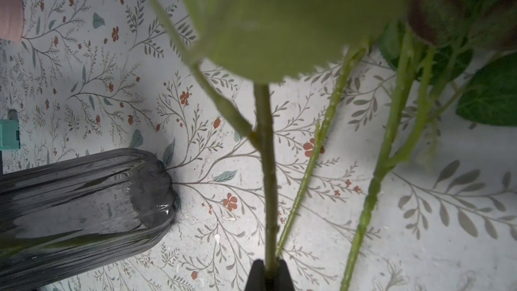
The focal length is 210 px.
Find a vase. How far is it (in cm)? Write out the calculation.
Location: (75, 202)
Edge pixels: (49, 164), (83, 272)
Apparent span = √((83 − 49)² + (272 − 164)²) = 113 px
Actual span ≈ 8.7 cm
Distance = focal length × actual span / apparent span = 210 × 8.7 / 113 = 16.2 cm
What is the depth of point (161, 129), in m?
0.234
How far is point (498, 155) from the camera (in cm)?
10.9
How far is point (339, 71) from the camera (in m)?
0.142
